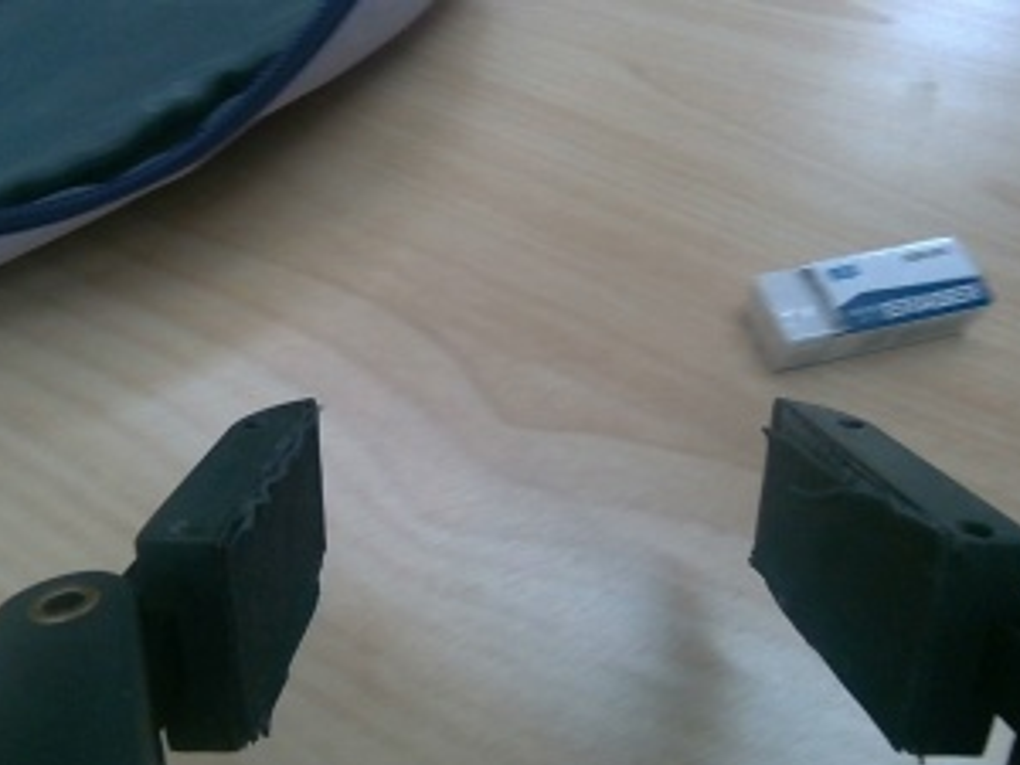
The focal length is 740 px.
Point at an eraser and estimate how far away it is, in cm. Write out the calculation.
Position in the image: (895, 297)
Opposite edges: (752, 326), (981, 277)
Apparent size = sqrt((981 - 752)^2 + (326 - 277)^2) = 234 px
Actual size: about 4.5 cm
Distance from the camera = focal length * actual size / apparent size = 740 * 4.5 / 234 = 14.2 cm
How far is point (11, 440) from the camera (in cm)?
14.5
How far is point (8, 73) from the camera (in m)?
0.190
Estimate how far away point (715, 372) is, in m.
0.148
